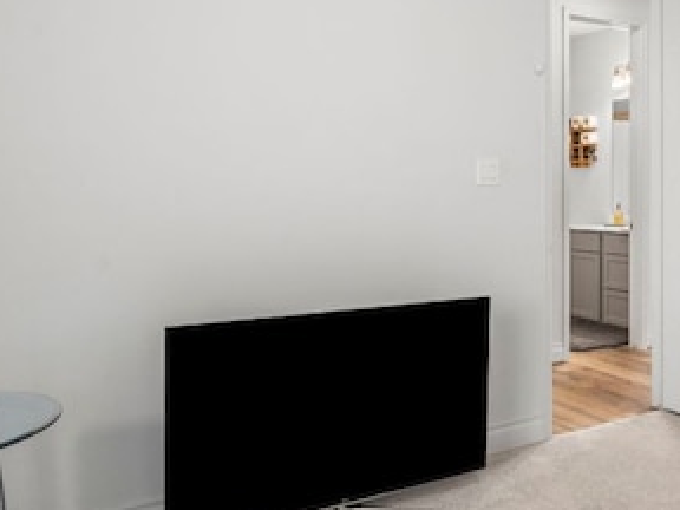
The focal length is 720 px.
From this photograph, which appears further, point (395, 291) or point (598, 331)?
point (598, 331)

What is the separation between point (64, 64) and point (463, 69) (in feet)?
5.09

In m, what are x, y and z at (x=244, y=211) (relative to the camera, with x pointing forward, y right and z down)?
(2.75, -0.33, -0.17)

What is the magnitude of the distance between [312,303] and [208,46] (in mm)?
1028

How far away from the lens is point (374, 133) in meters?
2.93

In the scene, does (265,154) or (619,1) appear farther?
(619,1)

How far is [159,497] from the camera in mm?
2759

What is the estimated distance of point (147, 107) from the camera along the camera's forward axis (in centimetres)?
259

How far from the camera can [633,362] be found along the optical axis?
4.76 meters

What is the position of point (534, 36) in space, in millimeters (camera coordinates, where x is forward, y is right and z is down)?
(3197, 905, -1014)

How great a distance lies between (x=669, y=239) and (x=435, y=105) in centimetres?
157

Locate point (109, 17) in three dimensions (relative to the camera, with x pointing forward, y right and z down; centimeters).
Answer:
(252, -75, -80)

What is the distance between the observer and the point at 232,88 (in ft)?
8.83

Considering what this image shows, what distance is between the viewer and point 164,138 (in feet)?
8.57

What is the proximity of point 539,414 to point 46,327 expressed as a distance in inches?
83.7

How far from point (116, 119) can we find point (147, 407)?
0.99 m

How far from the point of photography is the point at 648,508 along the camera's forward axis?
2650 millimetres

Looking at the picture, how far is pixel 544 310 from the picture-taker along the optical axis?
335cm

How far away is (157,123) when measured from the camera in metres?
2.60

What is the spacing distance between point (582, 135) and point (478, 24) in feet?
11.5
